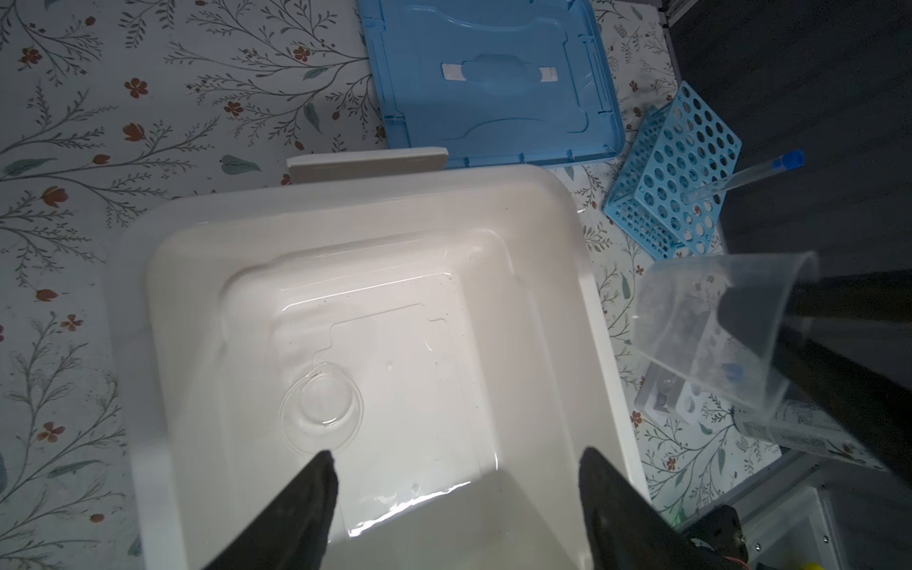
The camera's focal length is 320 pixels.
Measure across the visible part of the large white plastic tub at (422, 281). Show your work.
True size ≈ 24.0 cm
Opposite edges: (124, 405), (614, 360)
Apparent size = sqrt((614 - 124)^2 + (405 - 360)^2) = 492 px
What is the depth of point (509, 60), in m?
0.42
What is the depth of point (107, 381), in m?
0.25
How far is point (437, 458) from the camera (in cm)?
32.5
